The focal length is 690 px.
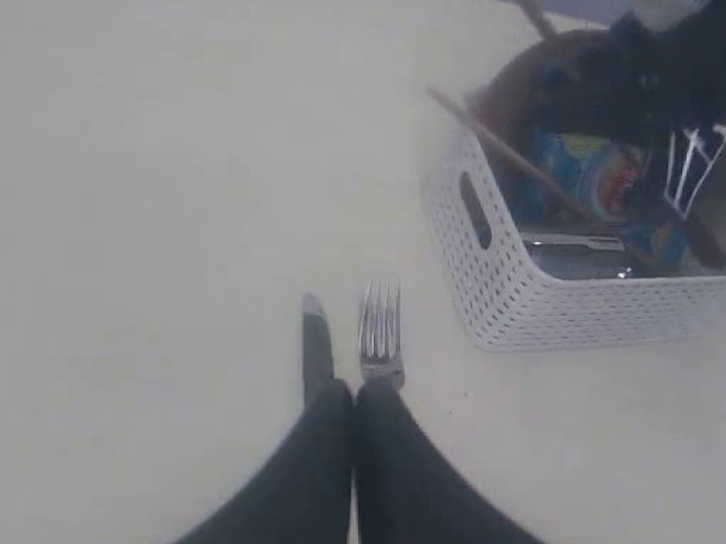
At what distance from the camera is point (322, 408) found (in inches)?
4.00

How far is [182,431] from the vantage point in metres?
0.344

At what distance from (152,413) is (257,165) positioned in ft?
0.604

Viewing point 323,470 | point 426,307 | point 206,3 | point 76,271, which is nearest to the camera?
point 323,470

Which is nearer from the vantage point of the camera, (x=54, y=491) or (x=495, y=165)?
(x=54, y=491)

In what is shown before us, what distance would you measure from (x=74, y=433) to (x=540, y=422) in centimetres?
25.7

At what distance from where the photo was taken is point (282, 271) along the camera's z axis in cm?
41.8

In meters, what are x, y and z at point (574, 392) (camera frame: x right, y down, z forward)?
(0.132, 0.075, 0.439)

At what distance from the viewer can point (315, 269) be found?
16.78 inches

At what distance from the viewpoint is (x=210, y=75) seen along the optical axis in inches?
19.40

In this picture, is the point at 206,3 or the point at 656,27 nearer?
the point at 656,27

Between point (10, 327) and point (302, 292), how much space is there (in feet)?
0.507

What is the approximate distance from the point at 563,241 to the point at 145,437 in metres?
0.256

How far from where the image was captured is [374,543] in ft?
0.230

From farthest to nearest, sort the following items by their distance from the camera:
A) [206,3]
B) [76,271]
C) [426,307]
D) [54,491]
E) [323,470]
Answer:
[206,3]
[426,307]
[76,271]
[54,491]
[323,470]

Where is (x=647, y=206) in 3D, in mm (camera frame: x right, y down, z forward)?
(168, -39, 412)

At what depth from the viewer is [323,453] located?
8.8 centimetres

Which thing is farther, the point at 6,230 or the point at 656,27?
the point at 6,230

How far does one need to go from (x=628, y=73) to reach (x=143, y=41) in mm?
325

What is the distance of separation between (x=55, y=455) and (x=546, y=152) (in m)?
0.300

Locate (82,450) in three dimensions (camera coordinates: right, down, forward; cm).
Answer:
(-13.0, 8.2, 32.5)

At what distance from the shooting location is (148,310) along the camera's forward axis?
375 mm

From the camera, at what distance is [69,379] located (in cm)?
34.1
